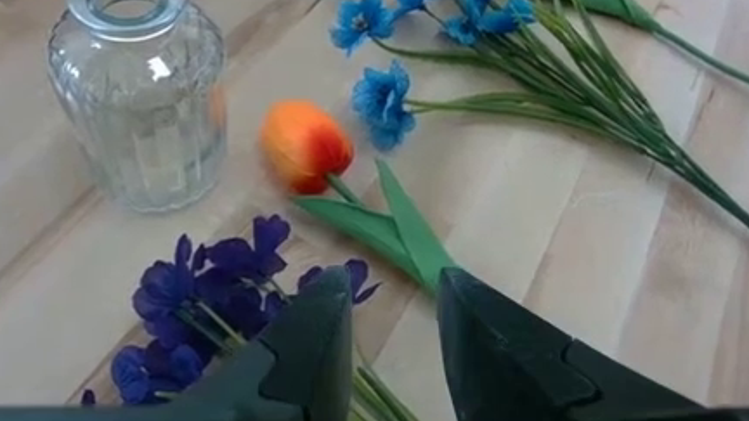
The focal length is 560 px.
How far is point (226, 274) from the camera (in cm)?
20.7
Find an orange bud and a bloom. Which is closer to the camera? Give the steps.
Orange bud: at (304, 139), depth ≈ 24.3 cm
Bloom: at (382, 87), depth ≈ 27.0 cm
Depths: 24.3 < 27.0
Closer to the camera: orange bud
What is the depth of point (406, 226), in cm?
24.3
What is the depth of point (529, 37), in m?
0.318
